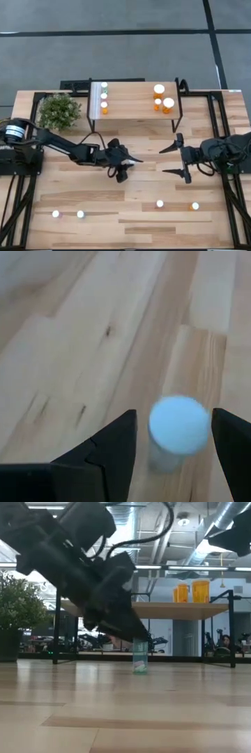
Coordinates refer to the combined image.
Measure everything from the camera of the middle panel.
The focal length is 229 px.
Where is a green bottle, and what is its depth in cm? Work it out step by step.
Position in the image: (177, 429)
Edges: (149, 434), (208, 434)
Size in the image = 208 − 149 = 59 px
Real size ≈ 2.3 cm
Distance from the camera = focal length × real size / size in the image = 229 × 2.3 / 59 = 8.9 cm
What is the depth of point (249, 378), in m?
0.181
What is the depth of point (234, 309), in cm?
22.1
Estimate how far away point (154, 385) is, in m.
0.172
